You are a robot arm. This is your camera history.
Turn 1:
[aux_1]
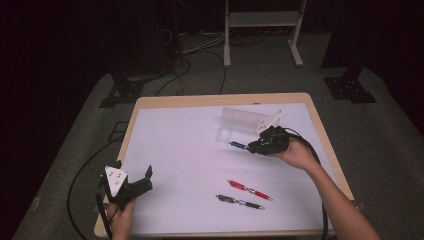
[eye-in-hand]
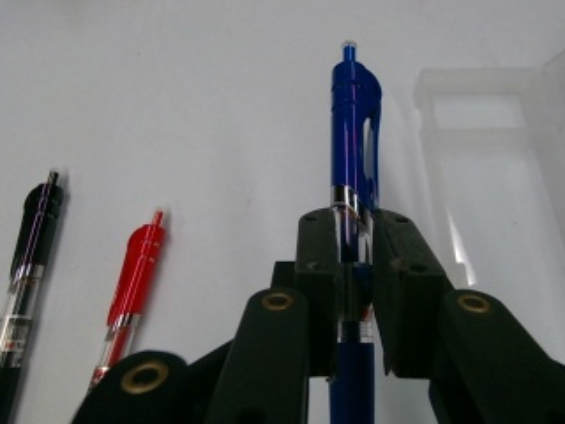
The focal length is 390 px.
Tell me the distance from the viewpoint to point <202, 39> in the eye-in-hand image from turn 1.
Estimated at 256 mm.
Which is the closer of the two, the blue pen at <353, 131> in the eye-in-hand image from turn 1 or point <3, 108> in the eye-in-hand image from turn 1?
Going with the blue pen at <353, 131> in the eye-in-hand image from turn 1.
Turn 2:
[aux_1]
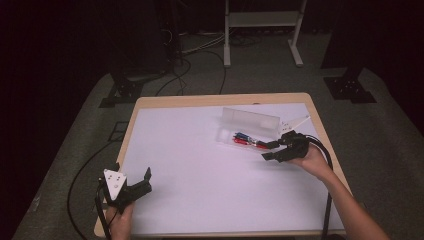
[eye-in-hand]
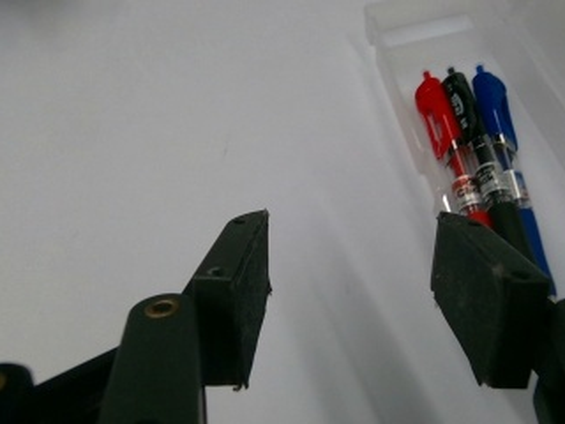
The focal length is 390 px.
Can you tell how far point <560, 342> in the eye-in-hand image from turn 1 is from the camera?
Somewhere near 174 mm.
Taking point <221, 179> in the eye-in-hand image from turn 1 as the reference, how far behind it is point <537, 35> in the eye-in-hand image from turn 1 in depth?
by 33 mm
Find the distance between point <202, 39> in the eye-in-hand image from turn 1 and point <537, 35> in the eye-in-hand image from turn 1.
About 227 mm.
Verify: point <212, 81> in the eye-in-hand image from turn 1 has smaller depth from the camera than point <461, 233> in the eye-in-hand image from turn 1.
No.
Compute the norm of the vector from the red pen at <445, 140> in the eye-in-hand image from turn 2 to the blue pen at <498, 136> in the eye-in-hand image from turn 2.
approx 26 mm
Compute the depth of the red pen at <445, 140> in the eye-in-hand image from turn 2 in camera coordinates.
It's 183 mm away.
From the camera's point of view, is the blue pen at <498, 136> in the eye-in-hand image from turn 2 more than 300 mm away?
No.
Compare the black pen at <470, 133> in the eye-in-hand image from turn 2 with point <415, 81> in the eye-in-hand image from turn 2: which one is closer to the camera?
The black pen at <470, 133> in the eye-in-hand image from turn 2 is in front.
